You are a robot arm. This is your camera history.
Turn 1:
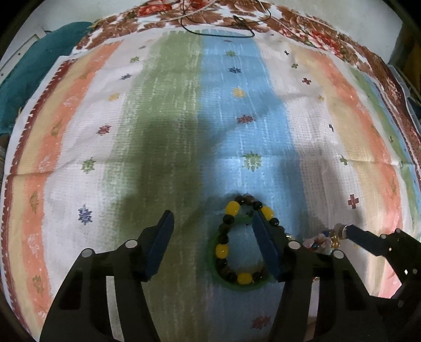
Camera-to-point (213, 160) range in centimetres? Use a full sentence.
From the lens, point (213, 160) is about 16.9 centimetres away.

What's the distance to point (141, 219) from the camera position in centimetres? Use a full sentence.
Along the camera's viewing axis, point (141, 219) is 14.3 centimetres out.

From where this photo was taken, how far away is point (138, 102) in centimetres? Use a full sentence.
From the viewpoint of this photo, point (138, 102) is 19.5 centimetres away.

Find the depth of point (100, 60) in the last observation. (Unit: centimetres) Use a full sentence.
The depth of point (100, 60) in the last observation is 24.7 centimetres.

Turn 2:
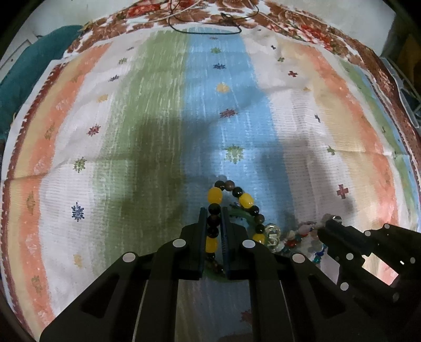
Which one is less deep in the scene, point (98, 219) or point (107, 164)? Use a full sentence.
Looking at point (98, 219) and point (107, 164), what sits nearer the lens is point (98, 219).

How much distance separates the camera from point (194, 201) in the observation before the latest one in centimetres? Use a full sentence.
Point (194, 201) in the observation before the latest one is at a depth of 15.4 centimetres.

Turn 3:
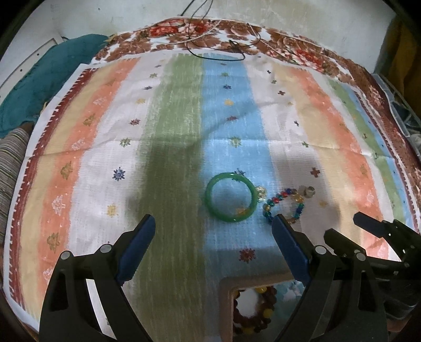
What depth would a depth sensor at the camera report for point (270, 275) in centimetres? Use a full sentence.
Point (270, 275) appears at a camera distance of 16.8 centimetres.

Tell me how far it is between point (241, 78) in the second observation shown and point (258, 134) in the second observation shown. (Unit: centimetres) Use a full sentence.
The 3D distance between point (241, 78) in the second observation shown and point (258, 134) in the second observation shown comes to 11.3 centimetres.

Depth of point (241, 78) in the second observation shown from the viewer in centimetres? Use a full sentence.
Point (241, 78) in the second observation shown appears at a camera distance of 22.5 centimetres.

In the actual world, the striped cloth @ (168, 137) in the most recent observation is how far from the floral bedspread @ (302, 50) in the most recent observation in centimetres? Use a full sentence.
The distance separating the striped cloth @ (168, 137) in the most recent observation and the floral bedspread @ (302, 50) in the most recent observation is roughly 77.6 centimetres.

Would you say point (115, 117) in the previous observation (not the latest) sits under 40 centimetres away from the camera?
yes

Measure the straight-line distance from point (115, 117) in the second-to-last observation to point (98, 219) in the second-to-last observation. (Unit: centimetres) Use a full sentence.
The distance separating point (115, 117) in the second-to-last observation and point (98, 219) in the second-to-last observation is roughly 13.7 centimetres.

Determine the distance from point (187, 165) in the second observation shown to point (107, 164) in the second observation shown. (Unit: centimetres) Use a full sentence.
The distance of point (187, 165) in the second observation shown from point (107, 164) in the second observation shown is about 9.7 centimetres.

